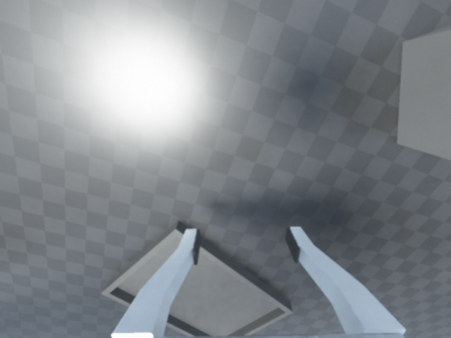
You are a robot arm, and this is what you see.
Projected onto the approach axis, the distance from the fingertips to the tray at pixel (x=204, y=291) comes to 3.6 centimetres.
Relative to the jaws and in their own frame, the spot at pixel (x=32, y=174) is 16.5 centimetres left, 2.8 centimetres up and 3.6 centimetres forward.
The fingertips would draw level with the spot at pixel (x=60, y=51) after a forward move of 3.7 centimetres.
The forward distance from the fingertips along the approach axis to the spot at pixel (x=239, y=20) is 3.9 centimetres.
